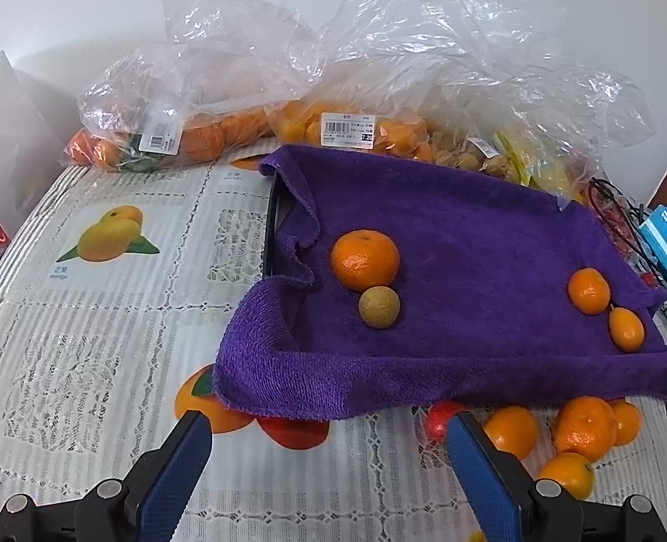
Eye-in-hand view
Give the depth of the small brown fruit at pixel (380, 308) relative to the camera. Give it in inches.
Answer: From where the picture was taken, the small brown fruit at pixel (380, 308) is about 7.8 inches away.
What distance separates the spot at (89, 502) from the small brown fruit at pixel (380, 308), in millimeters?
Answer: distance from the spot at (89, 502) to the small brown fruit at pixel (380, 308) is roughly 169 millimeters
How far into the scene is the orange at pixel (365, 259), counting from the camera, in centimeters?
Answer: The orange at pixel (365, 259) has a depth from the camera of 21.1 centimeters.
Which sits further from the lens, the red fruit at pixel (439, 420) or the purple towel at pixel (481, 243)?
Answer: Of the pair the purple towel at pixel (481, 243) and the red fruit at pixel (439, 420), the one farther out is the purple towel.
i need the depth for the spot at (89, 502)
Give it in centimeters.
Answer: From where the picture was taken, the spot at (89, 502) is about 5.4 centimeters away.
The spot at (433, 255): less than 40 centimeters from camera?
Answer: yes
